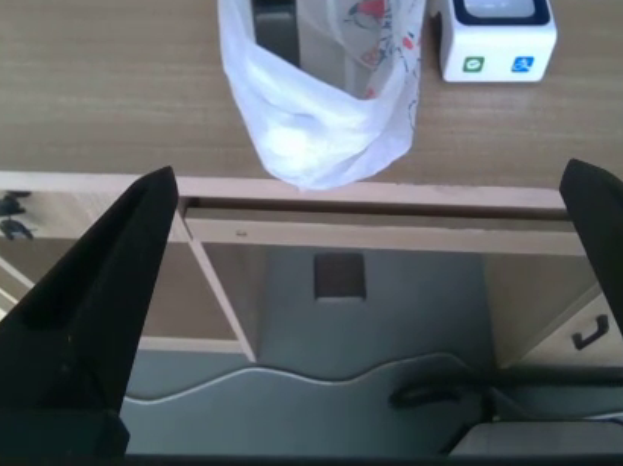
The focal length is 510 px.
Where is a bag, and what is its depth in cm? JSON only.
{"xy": [328, 110], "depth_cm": 32.3}
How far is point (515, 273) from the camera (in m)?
0.940
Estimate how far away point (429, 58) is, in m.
0.490
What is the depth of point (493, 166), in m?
0.424
